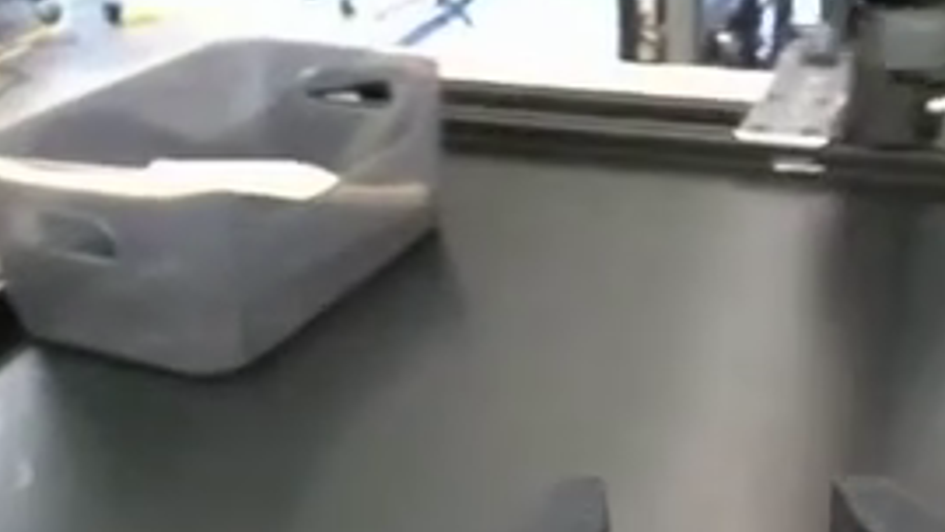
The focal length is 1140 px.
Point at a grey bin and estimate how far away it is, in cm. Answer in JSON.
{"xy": [190, 204], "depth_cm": 43.3}
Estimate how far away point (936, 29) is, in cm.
36.7
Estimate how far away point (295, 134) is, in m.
0.614
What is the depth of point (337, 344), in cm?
48.4
